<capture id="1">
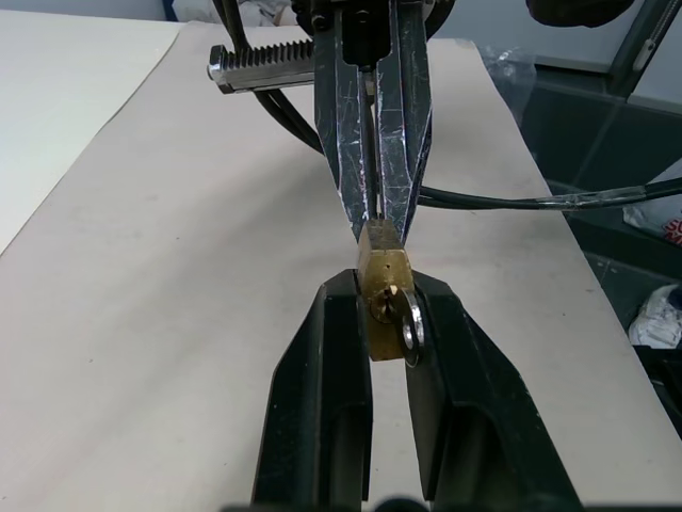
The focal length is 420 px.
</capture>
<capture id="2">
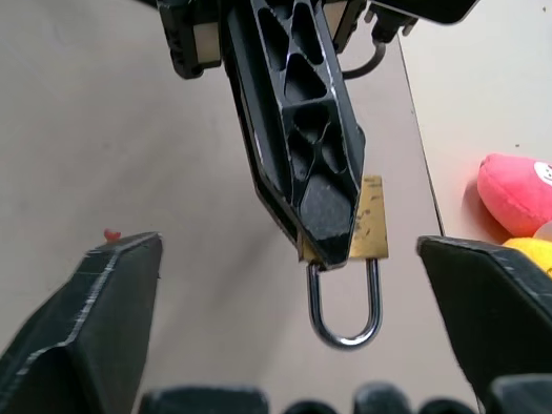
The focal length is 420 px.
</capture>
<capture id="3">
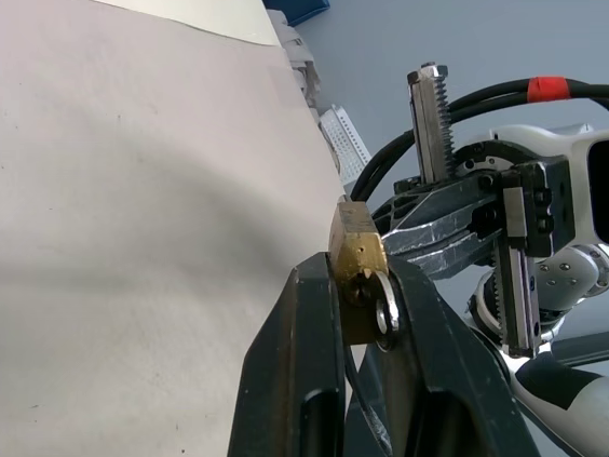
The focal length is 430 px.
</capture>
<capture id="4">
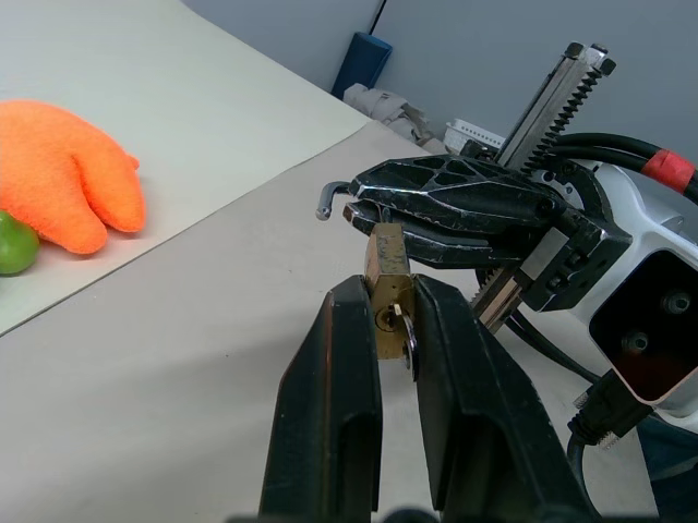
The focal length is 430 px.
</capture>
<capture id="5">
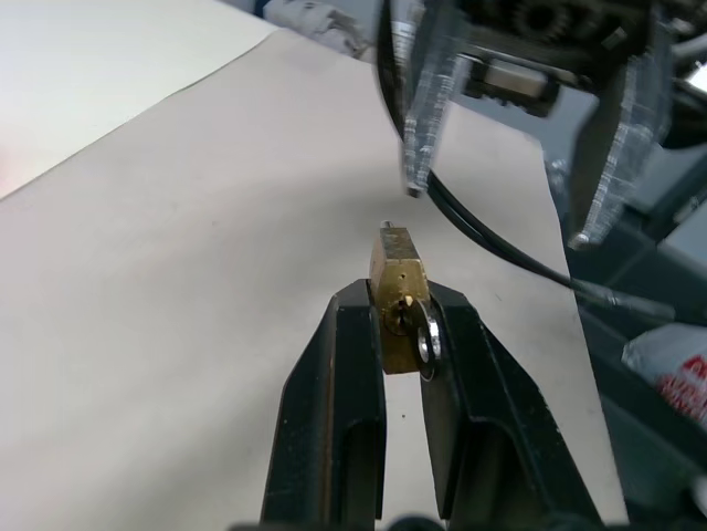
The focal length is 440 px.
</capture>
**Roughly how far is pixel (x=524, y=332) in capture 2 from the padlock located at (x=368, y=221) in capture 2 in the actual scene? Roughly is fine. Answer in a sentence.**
The straight-line distance between pixel (x=524, y=332) in capture 2 and the padlock located at (x=368, y=221) in capture 2 is 51 millimeters.

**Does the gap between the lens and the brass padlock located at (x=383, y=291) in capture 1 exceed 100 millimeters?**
No.

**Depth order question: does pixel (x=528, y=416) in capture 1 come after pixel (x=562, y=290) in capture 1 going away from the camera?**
No.

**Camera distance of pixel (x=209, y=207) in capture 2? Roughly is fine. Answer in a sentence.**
Measured from the camera, pixel (x=209, y=207) in capture 2 is 226 millimeters away.

